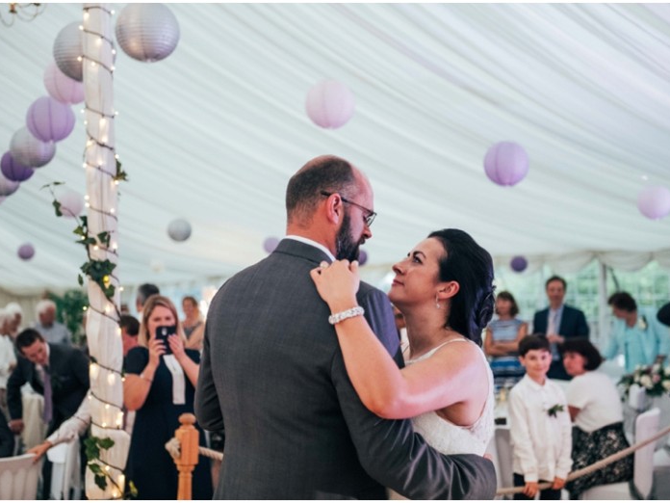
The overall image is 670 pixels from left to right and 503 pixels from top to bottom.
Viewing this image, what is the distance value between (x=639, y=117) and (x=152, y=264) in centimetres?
929

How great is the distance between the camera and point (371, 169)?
8414mm

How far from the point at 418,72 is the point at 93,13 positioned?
2817 millimetres

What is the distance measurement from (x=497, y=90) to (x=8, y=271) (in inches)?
479

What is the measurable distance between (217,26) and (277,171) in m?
2.64

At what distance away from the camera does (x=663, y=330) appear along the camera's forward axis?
33.7 ft

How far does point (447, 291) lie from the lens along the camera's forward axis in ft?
6.08

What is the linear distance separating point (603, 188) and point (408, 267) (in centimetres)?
648

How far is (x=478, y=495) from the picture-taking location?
1711 mm

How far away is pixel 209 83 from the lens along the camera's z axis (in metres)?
7.34

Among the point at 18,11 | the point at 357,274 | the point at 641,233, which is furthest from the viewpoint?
the point at 641,233

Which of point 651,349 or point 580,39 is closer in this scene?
point 580,39

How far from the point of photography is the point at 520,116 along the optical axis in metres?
6.51

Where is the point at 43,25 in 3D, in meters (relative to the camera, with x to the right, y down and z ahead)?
(-2.25, -1.74, 7.09)

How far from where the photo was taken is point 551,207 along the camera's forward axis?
897 cm

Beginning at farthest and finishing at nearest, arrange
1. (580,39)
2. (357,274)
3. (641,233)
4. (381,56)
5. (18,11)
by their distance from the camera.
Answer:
1. (641,233)
2. (18,11)
3. (381,56)
4. (580,39)
5. (357,274)

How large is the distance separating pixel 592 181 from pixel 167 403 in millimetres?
4732

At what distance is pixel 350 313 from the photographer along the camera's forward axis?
1608 millimetres

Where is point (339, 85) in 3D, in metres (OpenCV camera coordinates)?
(0.03, -1.05, 5.79)

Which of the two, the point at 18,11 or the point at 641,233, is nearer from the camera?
the point at 18,11

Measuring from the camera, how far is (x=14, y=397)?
6.27 m

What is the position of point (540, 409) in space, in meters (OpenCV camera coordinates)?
(1.05, 0.80, 4.68)
